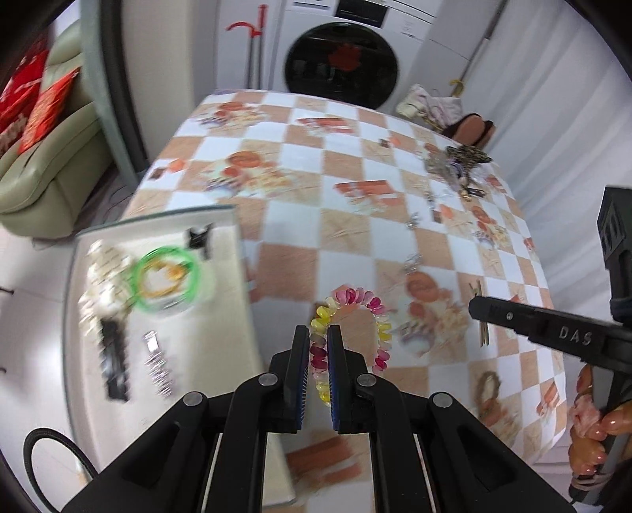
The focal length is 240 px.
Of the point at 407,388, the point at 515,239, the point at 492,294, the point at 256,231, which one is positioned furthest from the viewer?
the point at 515,239

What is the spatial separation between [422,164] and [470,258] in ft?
0.666

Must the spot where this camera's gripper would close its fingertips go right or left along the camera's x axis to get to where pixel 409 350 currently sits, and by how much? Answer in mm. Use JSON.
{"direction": "right", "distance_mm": 99}

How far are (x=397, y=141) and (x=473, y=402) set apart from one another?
0.465m

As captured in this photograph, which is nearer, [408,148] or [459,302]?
[459,302]

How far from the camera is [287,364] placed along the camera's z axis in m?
0.091

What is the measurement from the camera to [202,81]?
642 mm

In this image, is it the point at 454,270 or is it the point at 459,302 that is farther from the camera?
the point at 454,270

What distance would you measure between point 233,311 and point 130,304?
0.364ft

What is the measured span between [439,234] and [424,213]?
0.132 feet

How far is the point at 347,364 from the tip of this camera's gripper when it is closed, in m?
0.042

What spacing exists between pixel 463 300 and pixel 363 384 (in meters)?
0.279

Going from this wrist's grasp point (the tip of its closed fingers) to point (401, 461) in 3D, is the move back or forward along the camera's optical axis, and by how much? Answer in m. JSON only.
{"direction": "back", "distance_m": 0.087}

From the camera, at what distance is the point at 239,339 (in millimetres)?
211

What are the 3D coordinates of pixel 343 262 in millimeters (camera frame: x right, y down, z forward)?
(28, -9, 275)

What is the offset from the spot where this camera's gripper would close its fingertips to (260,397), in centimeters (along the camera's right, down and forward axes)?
(-1.8, 0.6, -6.2)

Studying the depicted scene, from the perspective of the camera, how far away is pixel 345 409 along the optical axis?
0.223 ft

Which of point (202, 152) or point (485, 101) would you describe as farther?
point (485, 101)

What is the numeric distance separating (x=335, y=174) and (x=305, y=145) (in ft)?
0.252

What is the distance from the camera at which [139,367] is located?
0.560ft

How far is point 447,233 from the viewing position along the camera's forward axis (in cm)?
33.6

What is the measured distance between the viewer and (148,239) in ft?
0.758

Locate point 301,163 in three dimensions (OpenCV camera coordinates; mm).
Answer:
(-25, -156, 334)

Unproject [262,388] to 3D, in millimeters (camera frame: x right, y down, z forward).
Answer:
(-19, 39, 73)

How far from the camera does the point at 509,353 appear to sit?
26.7cm

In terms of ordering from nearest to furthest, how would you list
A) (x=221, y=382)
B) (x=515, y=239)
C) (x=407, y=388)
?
(x=221, y=382) < (x=407, y=388) < (x=515, y=239)

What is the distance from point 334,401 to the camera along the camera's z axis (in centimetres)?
7.3
